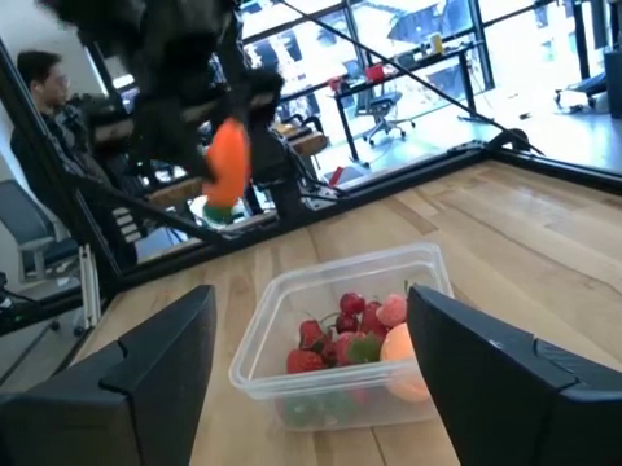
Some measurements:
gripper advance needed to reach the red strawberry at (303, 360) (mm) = 195
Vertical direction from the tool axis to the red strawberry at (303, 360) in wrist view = down
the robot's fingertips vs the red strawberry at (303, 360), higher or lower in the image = higher
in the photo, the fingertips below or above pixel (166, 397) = above
